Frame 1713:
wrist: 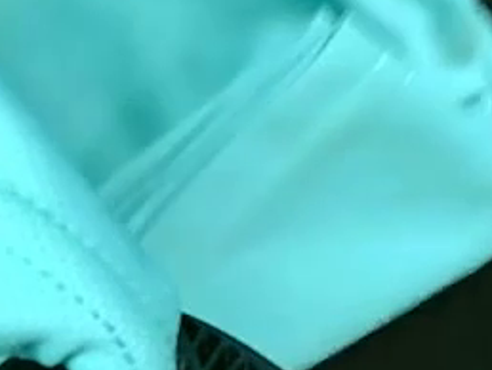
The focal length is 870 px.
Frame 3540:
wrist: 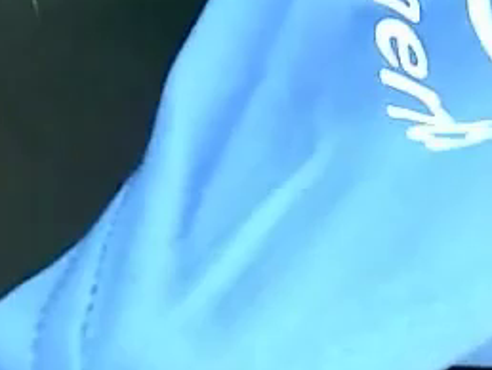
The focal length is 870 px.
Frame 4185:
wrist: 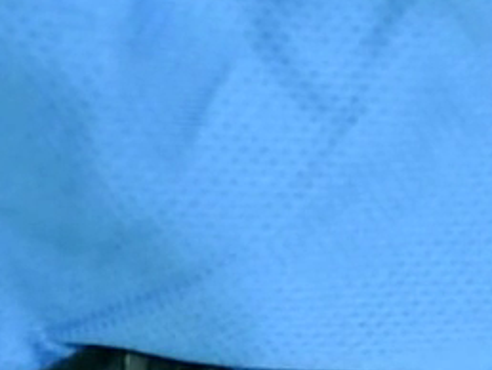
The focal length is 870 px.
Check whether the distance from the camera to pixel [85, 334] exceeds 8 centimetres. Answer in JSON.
{"answer": true}

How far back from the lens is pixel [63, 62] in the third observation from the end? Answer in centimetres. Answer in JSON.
{"answer_cm": 18.1}

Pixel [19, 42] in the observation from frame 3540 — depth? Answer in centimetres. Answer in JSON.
{"answer_cm": 23.6}

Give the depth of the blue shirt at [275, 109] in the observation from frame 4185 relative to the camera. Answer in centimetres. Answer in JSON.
{"answer_cm": 10.6}

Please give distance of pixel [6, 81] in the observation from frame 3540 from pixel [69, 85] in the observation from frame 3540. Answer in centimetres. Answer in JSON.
{"answer_cm": 1.7}

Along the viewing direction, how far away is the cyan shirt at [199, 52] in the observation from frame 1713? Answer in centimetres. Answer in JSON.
{"answer_cm": 17.7}

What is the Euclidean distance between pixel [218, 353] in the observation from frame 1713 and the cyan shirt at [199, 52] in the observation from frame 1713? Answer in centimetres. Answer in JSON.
{"answer_cm": 7.7}

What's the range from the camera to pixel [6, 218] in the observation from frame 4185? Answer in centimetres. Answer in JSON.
{"answer_cm": 10.5}

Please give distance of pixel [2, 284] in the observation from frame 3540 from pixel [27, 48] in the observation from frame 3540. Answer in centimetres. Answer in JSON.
{"answer_cm": 7.0}

